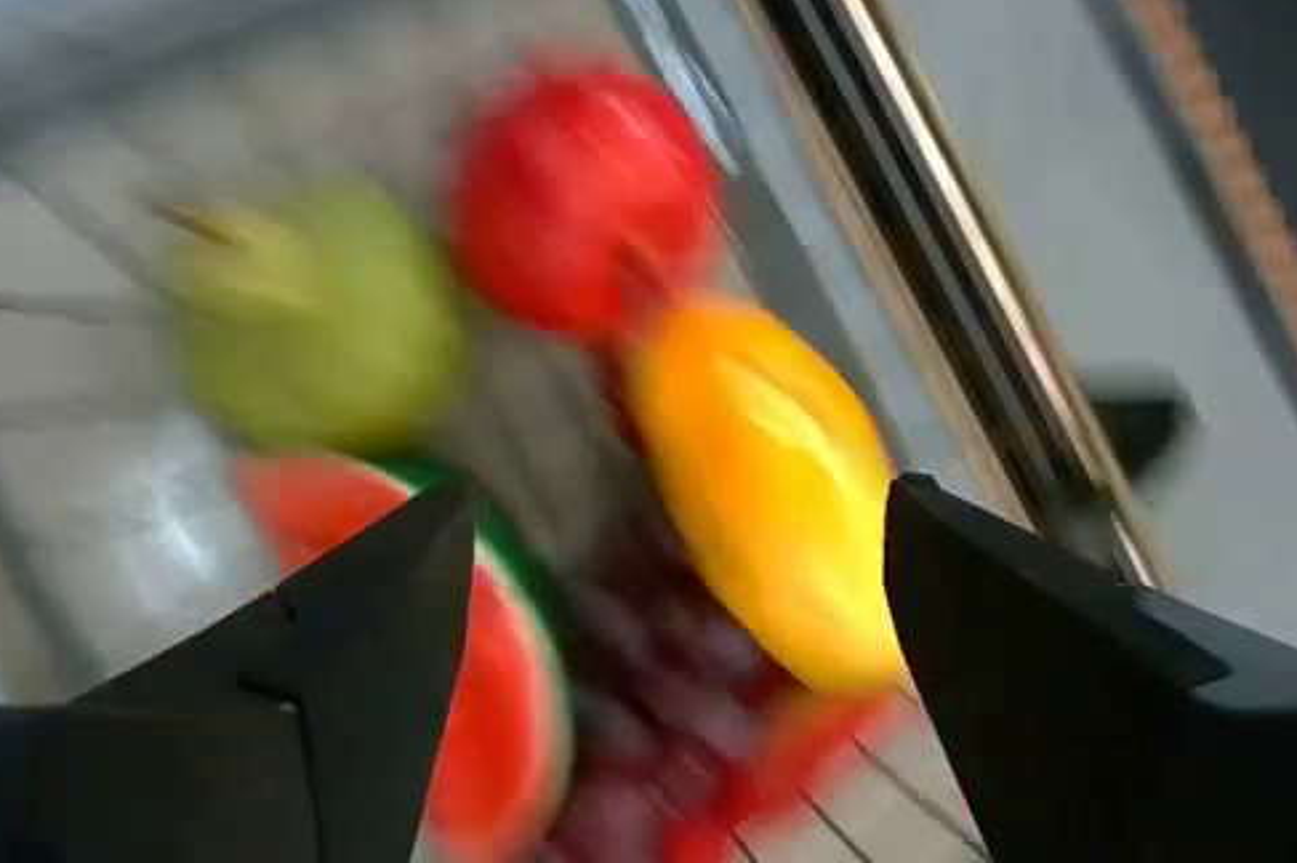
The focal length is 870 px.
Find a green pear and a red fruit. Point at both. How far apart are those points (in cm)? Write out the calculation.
Green pear: pixel (320, 344), depth ≈ 22.9 cm
Red fruit: pixel (587, 169), depth ≈ 24.5 cm
Offset across the image ≈ 8.6 cm
Depth offset = 24.5 - 22.9 = 1.6 cm
Total distance = √(offset across the image² + depth offset²) = √(8.6² + 1.6²) = 8.7 cm
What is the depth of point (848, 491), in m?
0.262
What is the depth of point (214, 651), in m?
0.064
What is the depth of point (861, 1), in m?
0.329
